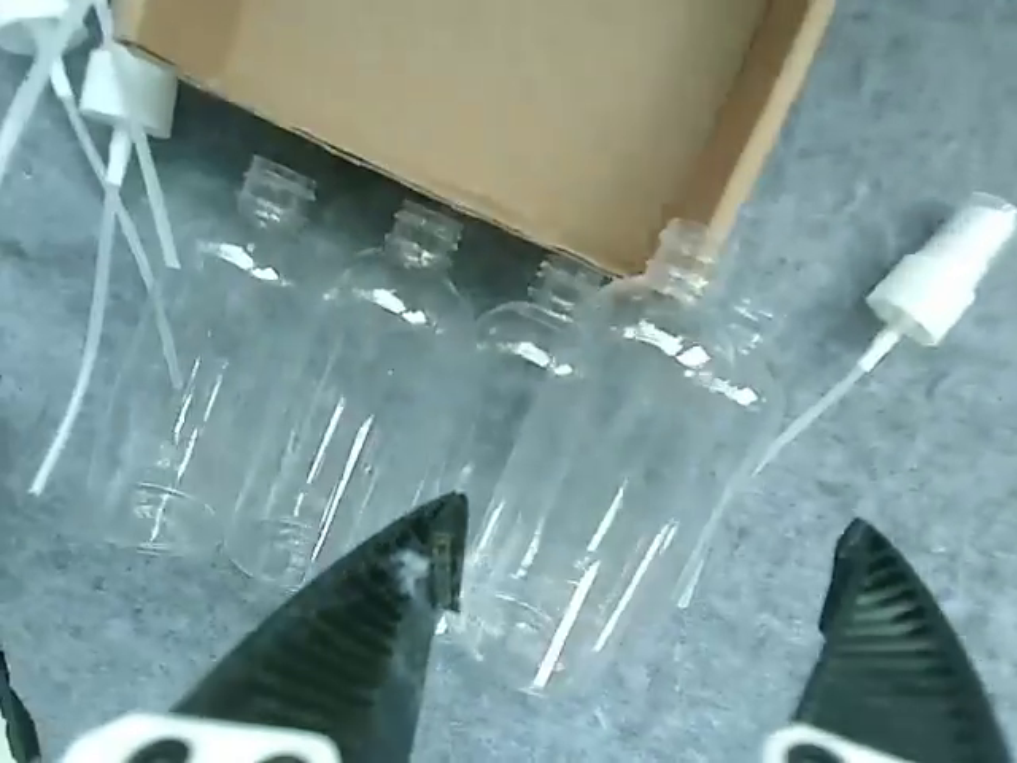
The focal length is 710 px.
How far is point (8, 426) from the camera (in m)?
0.228
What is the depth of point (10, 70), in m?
0.213
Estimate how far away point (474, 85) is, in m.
0.211
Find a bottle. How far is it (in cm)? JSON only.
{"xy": [630, 441], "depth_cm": 22.7}
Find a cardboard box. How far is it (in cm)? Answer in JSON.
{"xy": [577, 123], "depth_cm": 21.3}
